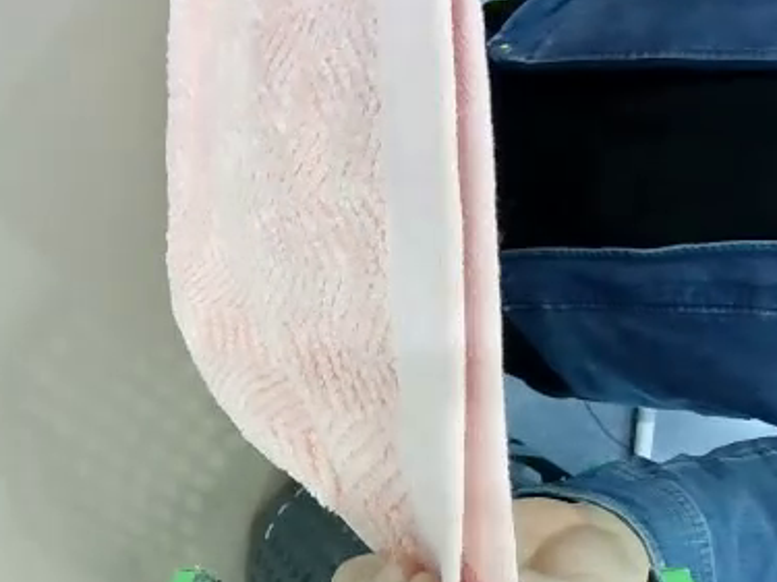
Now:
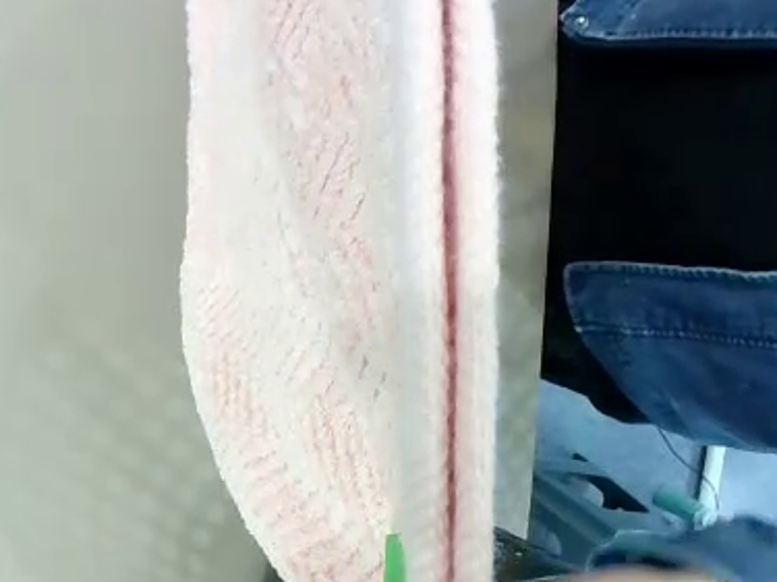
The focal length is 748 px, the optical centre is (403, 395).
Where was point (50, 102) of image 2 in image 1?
[53, 125]
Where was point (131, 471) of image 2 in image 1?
[130, 446]
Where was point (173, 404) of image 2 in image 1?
[165, 386]
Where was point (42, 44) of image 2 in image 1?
[44, 74]
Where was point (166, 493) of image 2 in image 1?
[161, 465]
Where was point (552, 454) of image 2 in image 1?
hidden
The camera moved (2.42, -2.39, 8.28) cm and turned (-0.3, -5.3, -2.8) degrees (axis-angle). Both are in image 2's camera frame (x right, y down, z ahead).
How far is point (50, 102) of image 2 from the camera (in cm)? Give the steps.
Match in image 1: (53, 125)
Lens distortion: too large to triangulate
Estimated depth: about 40.2 cm
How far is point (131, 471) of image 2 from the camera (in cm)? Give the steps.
Match in image 1: (130, 446)
Lens distortion: too large to triangulate
Estimated depth: about 47.8 cm
